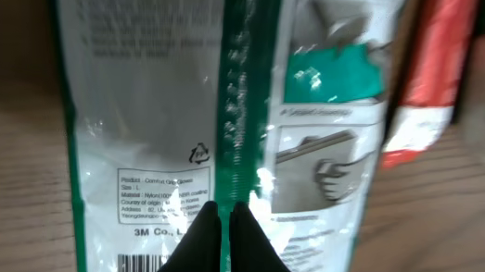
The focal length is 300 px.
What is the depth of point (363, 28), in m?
0.111
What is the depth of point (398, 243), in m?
0.190
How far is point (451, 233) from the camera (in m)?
0.203
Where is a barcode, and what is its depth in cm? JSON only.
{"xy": [138, 265], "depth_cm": 12.0}
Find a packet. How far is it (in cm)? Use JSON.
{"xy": [226, 38], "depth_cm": 10.1}
